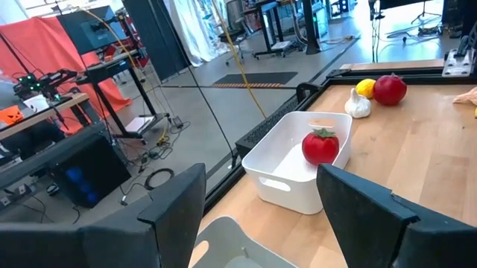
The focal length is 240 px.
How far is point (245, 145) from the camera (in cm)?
103.9
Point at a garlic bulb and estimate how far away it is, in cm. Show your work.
Location: (358, 103)
Edges: (349, 99), (368, 115)
Size in pixels = √((368 - 349)² + (115 - 99)²) = 25 px
Real size ≈ 5.6 cm
Distance from the camera = focal length × real size / size in pixels = 240 × 5.6 / 25 = 53.8 cm
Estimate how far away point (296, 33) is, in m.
4.699
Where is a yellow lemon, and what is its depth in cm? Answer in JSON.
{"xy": [365, 86], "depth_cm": 61.8}
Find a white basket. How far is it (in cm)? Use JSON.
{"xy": [279, 168], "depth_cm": 50.1}
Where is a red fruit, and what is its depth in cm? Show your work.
Location: (320, 144)
Edges: (302, 149), (338, 145)
Size in pixels = √((338 - 302)² + (149 - 145)²) = 36 px
Real size ≈ 6.0 cm
Distance from the camera = focal length × real size / size in pixels = 240 × 6.0 / 36 = 40.0 cm
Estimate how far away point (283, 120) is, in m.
0.510
